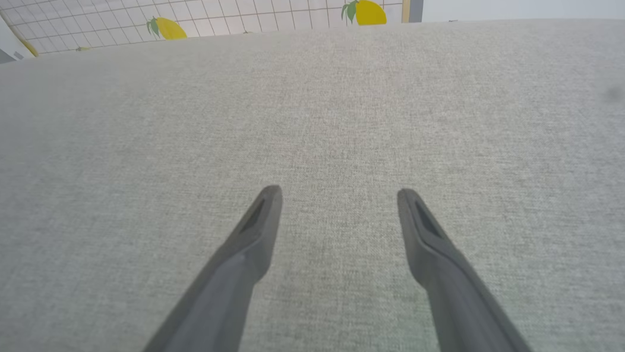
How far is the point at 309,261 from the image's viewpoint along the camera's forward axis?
130 mm

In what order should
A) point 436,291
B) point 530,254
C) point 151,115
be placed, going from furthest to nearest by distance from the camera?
point 151,115, point 530,254, point 436,291

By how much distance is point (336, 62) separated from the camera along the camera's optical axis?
0.25 metres

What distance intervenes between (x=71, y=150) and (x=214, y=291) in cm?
20.7

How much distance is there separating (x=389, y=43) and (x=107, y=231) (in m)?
0.26

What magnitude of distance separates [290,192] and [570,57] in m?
0.25

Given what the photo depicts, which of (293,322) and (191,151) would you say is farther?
(191,151)

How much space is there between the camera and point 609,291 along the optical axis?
0.10m

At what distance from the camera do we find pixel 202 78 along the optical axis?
258 mm

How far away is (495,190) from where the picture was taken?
0.14m

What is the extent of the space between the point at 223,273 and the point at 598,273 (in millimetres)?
141

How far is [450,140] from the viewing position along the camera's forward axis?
0.17 meters

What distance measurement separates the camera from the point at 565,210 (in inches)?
5.02

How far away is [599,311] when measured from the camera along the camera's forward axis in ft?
0.33

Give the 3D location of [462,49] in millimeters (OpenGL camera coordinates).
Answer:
(130, 109, -241)

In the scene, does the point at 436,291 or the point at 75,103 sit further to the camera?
the point at 75,103

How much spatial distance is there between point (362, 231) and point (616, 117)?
0.581 feet

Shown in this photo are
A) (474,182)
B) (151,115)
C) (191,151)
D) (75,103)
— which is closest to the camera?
(474,182)

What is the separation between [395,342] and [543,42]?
0.28m

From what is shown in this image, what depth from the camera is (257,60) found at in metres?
0.27

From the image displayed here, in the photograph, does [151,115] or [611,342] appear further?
[151,115]

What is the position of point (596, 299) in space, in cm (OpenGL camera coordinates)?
(10.8, -4.7, -10.3)

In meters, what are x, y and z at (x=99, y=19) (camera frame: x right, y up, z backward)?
(-0.630, 0.465, -0.872)
